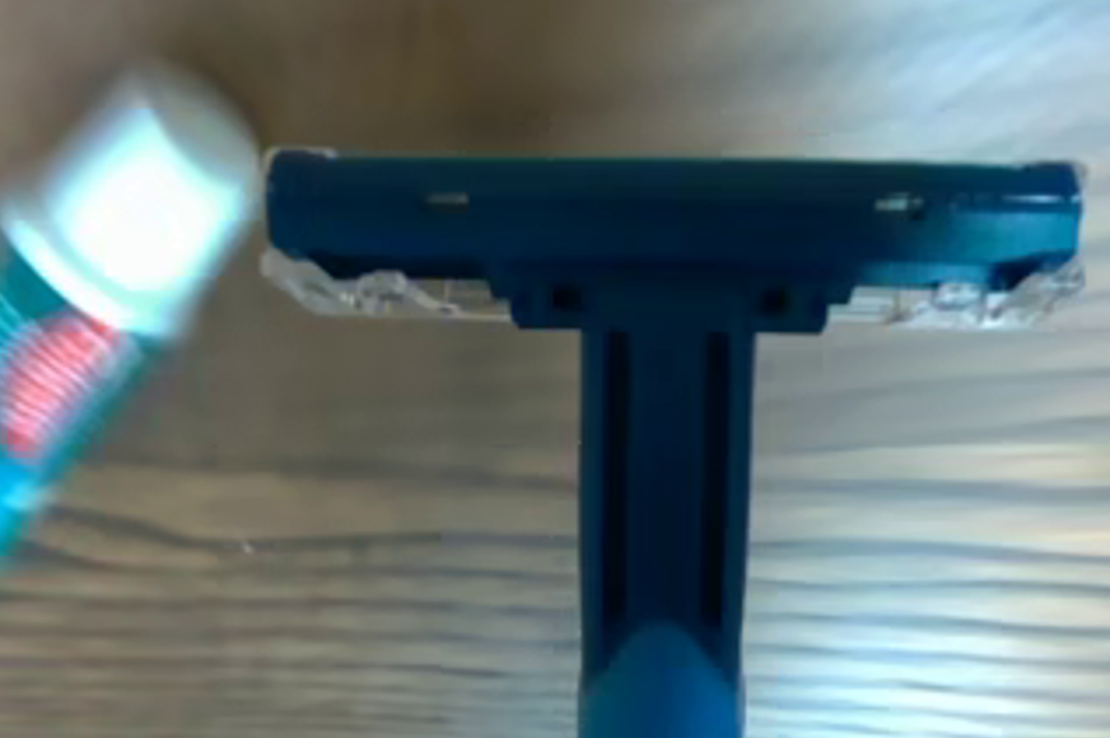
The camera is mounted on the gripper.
> If the blue razor @ (677, 257) gets picked up only if it is not closer to the camera than the white cap @ (124, 218), does the blue razor @ (677, 257) get picked up? Format: JSON
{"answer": "no"}
> With a barrier placed midway between the white cap @ (124, 218) and the blue razor @ (677, 257), which side of it in the image, right or left, would the arm reach to grab the white cap @ (124, 218)? Format: JSON
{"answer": "left"}
> Which is horizontally closer to the right edge of the image, the white cap @ (124, 218) or the blue razor @ (677, 257)? Format: JSON
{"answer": "the blue razor"}
> If the arm drove the camera straight at either of the blue razor @ (677, 257) or the white cap @ (124, 218) at the same speed, which would leave less time to stop before impact? Format: JSON
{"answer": "the blue razor"}
